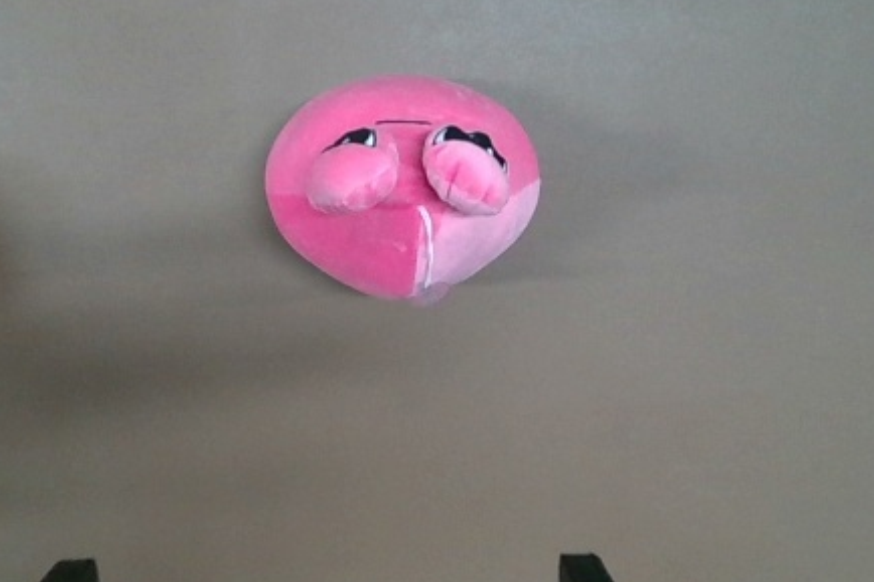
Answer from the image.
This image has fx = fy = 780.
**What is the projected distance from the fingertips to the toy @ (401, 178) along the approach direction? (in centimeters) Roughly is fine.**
31 cm

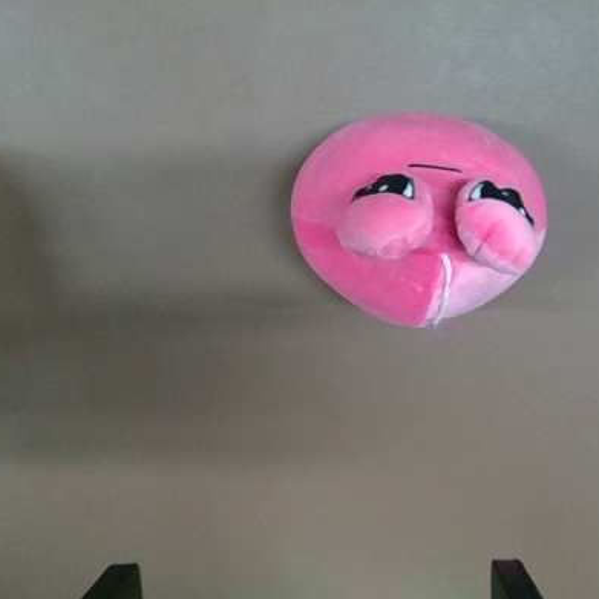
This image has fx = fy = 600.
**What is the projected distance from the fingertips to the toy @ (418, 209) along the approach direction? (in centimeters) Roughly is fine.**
17 cm

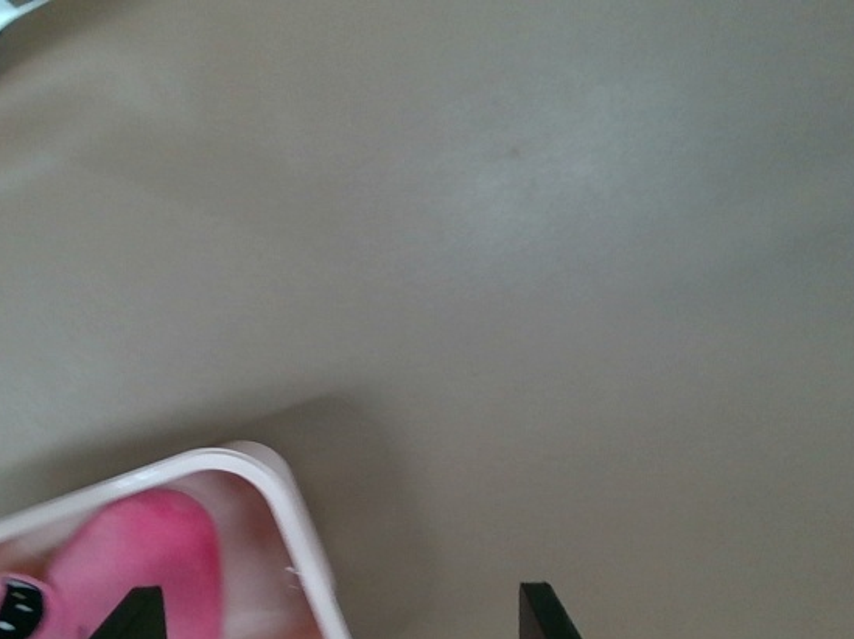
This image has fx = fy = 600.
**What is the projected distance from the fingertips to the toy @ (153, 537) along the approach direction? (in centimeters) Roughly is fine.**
30 cm

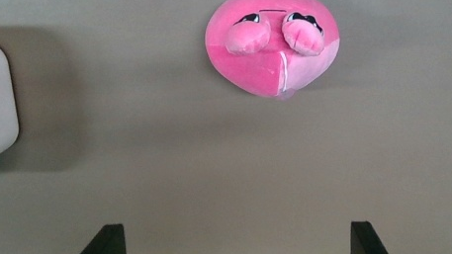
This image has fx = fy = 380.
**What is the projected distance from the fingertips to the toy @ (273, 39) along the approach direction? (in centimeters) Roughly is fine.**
31 cm

